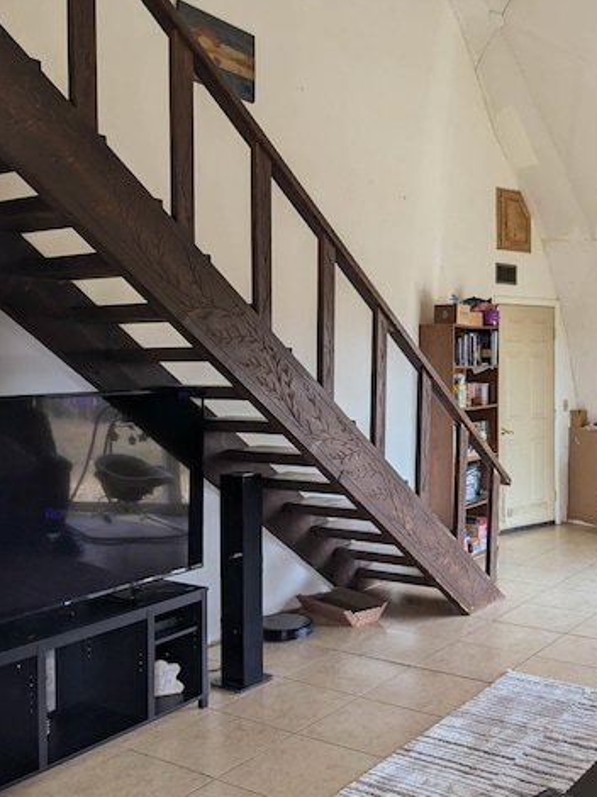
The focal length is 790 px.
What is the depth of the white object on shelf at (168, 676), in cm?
332.6
